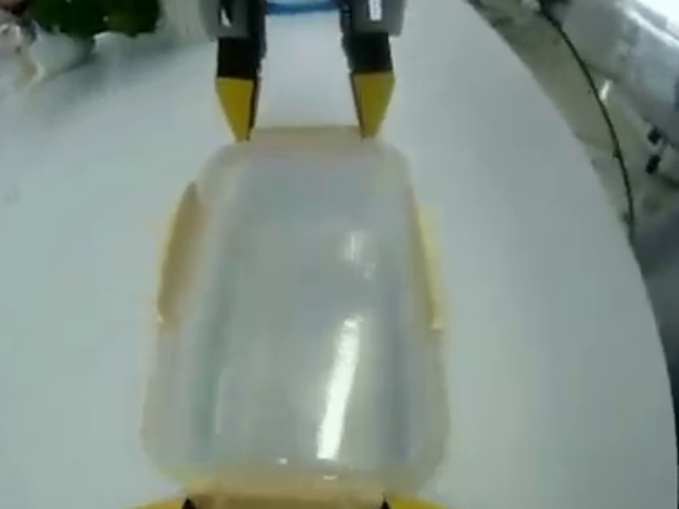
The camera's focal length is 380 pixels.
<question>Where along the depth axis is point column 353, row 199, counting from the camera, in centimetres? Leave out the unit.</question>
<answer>24</answer>
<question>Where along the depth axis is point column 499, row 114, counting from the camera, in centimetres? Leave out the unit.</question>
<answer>37</answer>
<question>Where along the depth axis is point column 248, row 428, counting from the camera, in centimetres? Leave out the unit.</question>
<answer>16</answer>
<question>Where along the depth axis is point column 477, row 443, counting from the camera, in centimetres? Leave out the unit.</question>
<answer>18</answer>
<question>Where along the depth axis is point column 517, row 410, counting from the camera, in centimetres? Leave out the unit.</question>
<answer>19</answer>
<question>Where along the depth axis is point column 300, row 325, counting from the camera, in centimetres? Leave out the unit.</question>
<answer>19</answer>
